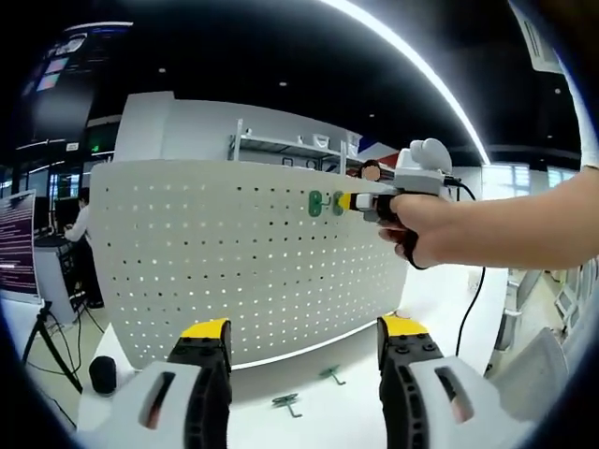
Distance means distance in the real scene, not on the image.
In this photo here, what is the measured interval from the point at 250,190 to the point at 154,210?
143 mm

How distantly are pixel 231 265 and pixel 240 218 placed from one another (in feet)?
0.233

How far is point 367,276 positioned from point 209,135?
2.809 m

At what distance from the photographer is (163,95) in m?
1.721

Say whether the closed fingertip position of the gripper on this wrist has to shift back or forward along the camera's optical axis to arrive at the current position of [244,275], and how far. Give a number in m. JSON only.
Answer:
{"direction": "forward", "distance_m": 0.167}

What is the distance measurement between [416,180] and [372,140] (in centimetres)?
442.9

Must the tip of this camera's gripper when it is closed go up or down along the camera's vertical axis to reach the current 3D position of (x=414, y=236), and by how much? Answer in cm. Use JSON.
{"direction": "up", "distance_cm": 4.0}

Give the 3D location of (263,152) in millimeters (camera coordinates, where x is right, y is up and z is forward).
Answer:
(-567, 1117, 2717)

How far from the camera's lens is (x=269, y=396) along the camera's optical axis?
243 millimetres

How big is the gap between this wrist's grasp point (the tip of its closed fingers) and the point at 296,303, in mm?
238

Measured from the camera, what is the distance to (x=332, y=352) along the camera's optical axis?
37.5 centimetres

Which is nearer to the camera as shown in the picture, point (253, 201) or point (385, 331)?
point (385, 331)

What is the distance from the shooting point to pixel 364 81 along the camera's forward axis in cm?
209.0

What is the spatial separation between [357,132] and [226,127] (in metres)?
2.582

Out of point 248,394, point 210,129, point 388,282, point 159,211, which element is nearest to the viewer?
point 159,211

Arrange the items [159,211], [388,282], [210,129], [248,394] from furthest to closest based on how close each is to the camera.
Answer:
[210,129], [388,282], [248,394], [159,211]

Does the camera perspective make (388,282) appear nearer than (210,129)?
Yes

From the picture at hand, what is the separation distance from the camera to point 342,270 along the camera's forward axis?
15.29 inches

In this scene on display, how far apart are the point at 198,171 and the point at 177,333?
258 millimetres

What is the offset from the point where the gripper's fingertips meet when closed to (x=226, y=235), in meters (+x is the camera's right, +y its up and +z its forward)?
(-0.105, 0.040, 0.146)

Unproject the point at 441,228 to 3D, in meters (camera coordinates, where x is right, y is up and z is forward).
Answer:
(0.142, -0.001, 0.166)

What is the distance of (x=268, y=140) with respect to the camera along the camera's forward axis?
2.228 meters

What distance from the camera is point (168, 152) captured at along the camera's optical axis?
210.2 centimetres

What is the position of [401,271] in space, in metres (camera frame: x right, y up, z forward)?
(0.285, -0.125, 0.511)

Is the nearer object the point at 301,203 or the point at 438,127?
the point at 301,203

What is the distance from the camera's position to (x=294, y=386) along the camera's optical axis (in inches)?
10.69

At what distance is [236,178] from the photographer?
265 millimetres
